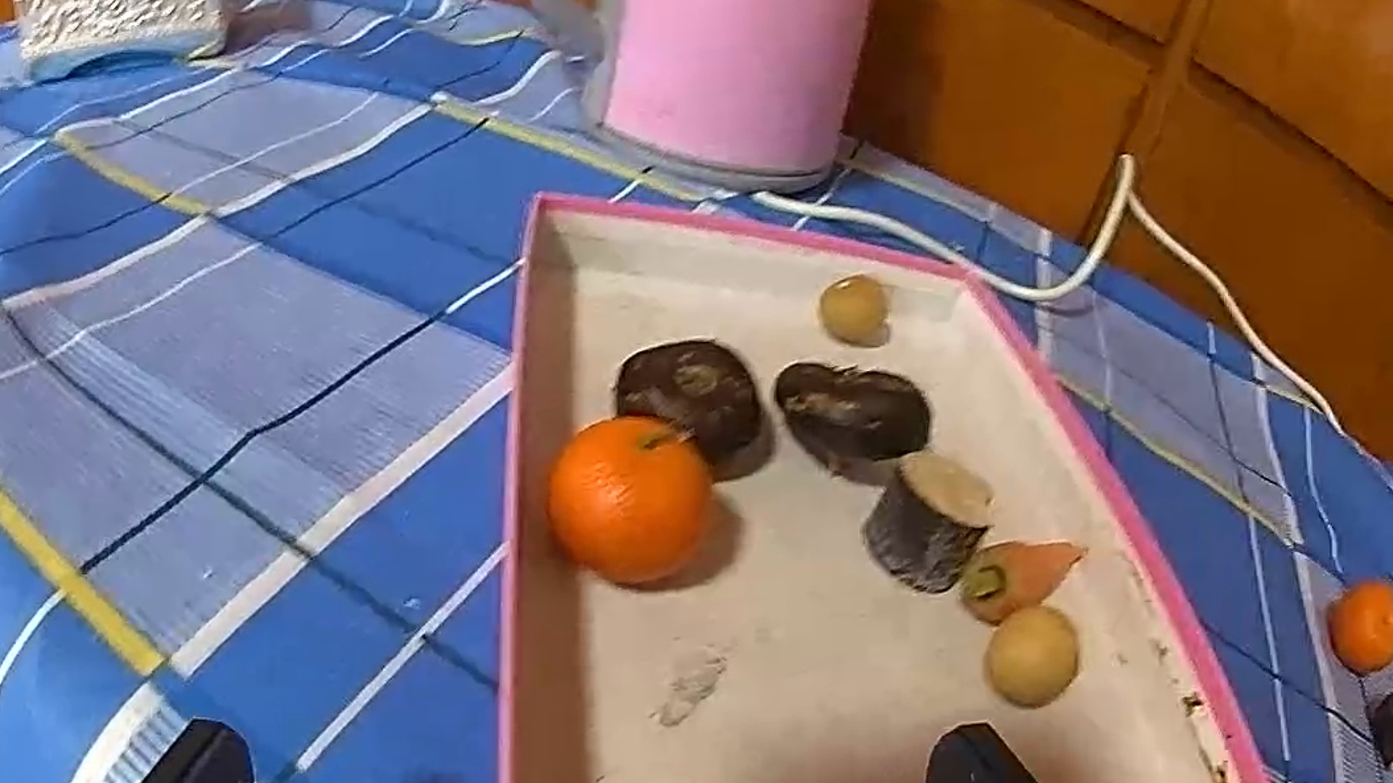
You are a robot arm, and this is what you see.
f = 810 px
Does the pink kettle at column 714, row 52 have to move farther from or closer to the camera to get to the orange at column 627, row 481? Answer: closer
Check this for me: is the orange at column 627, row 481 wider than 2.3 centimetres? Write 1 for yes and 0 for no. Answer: 1
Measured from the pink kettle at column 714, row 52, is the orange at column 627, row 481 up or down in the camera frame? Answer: down
